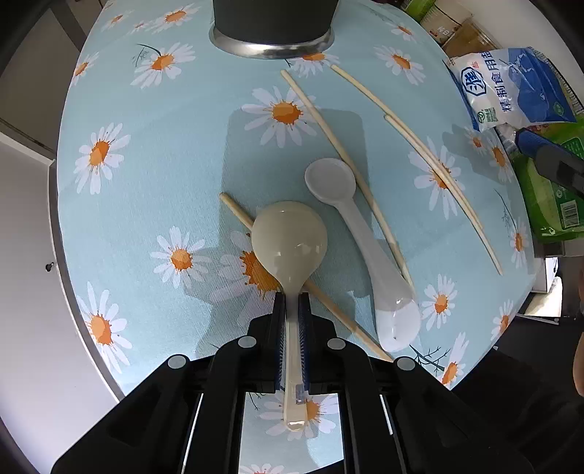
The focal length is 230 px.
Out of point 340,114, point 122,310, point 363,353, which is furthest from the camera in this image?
point 340,114

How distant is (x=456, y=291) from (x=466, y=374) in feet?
0.33

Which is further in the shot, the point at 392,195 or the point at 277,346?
the point at 392,195

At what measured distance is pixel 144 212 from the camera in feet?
0.39

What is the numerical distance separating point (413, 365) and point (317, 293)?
76mm

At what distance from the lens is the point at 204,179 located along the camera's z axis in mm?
127

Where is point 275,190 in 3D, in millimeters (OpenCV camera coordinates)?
(-11, -32, 132)

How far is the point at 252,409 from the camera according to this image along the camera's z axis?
121 mm

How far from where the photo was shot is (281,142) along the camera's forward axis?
0.13 meters

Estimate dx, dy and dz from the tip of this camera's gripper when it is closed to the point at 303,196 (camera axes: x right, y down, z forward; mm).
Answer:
(6, -64, 3)

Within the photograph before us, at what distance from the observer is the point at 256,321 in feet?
0.32

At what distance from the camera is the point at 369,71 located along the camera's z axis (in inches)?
5.85

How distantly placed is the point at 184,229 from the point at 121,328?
3.36 inches

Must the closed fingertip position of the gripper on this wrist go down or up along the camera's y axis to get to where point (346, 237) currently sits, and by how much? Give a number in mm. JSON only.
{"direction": "up", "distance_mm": 39}

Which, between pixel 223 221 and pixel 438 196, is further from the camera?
pixel 438 196

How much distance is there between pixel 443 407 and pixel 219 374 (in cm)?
7.2

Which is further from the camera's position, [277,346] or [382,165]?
[382,165]

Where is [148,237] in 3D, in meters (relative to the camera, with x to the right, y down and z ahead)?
(-0.091, -0.004, 0.120)

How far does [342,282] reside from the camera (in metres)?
0.13

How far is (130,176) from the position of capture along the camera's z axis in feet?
0.39

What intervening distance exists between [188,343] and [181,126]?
0.14 metres

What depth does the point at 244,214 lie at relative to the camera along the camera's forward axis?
0.13 meters

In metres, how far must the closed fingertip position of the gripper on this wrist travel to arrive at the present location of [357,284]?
0.04

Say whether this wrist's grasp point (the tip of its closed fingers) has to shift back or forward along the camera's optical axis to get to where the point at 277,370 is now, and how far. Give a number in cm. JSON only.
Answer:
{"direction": "back", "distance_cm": 6.0}

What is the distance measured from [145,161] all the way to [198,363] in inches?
5.13

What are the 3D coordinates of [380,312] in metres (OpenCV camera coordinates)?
(0.051, 0.040, 0.121)

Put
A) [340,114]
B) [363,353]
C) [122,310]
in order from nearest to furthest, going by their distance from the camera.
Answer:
[363,353], [122,310], [340,114]
